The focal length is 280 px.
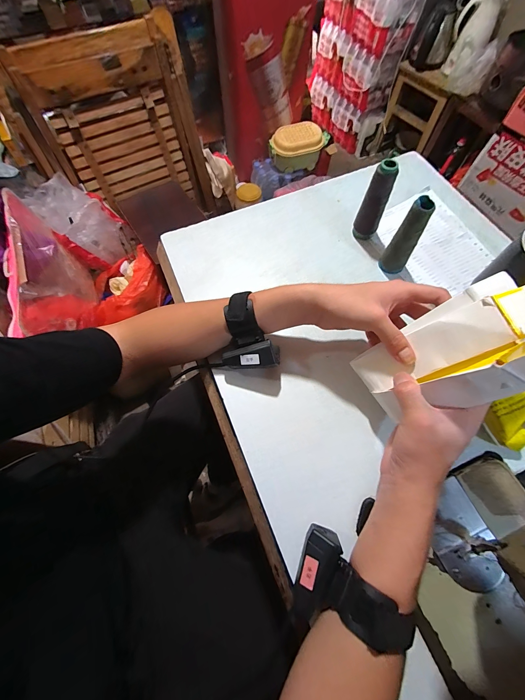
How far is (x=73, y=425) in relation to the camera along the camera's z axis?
840 millimetres

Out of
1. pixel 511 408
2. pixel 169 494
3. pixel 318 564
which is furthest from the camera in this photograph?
pixel 169 494

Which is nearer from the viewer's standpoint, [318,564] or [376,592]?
[376,592]

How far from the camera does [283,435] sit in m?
0.337

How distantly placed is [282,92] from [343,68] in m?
0.773

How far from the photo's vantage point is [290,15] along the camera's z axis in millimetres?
1050

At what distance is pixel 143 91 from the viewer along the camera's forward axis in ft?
3.175

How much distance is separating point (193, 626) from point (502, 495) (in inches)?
18.18

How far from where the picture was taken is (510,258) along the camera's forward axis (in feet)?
1.206

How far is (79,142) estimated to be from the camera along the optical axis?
975 millimetres

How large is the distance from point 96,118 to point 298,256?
1.034 metres

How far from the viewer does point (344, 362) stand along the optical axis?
0.386 meters

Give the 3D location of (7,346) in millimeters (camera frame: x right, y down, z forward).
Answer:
(-248, -3, 267)

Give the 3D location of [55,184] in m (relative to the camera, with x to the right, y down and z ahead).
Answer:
(-0.629, -0.499, 0.848)

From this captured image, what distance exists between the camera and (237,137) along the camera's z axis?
1408mm

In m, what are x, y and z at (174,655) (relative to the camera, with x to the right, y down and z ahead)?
(-0.126, 0.436, 0.386)

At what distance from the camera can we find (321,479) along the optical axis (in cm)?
31.7

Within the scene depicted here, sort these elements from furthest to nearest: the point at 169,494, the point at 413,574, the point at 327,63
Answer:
1. the point at 327,63
2. the point at 169,494
3. the point at 413,574

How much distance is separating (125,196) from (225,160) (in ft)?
1.595

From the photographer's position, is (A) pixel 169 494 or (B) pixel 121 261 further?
(B) pixel 121 261

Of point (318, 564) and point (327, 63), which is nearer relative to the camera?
point (318, 564)

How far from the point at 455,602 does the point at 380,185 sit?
490 mm

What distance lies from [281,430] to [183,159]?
3.978 ft
